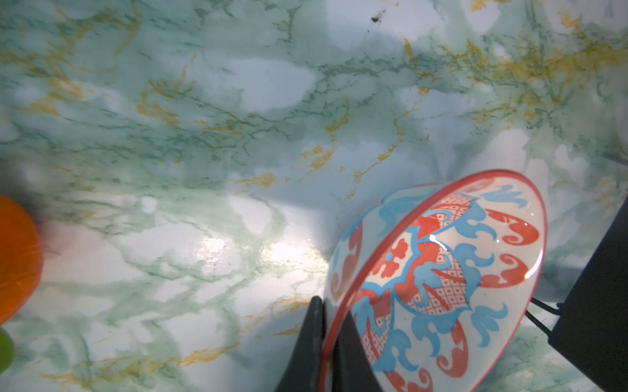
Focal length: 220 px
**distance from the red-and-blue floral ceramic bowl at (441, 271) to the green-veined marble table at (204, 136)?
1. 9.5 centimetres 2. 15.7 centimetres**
2.

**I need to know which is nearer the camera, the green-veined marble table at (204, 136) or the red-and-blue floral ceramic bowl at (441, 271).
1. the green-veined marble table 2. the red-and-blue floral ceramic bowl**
1.

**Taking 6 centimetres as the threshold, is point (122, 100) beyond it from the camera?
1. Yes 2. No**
1.

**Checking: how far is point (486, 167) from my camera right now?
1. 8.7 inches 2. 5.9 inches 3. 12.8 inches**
2.

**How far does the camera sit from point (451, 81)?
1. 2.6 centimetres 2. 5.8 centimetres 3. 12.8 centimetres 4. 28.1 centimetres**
3.

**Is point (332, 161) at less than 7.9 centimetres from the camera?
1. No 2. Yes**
1.

